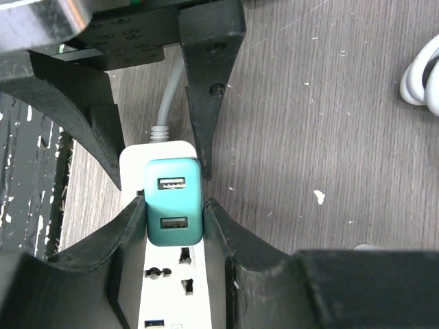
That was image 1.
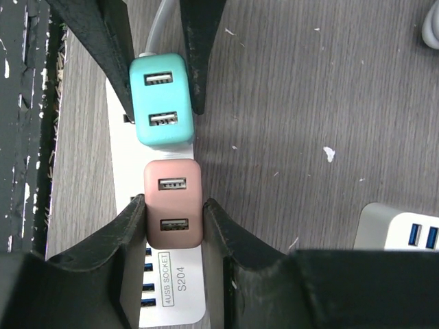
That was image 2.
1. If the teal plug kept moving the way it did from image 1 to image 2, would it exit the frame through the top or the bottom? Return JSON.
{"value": "the top"}
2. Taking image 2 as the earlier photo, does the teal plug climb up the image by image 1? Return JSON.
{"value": "no"}
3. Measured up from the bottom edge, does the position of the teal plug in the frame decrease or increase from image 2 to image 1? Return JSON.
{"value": "decrease"}
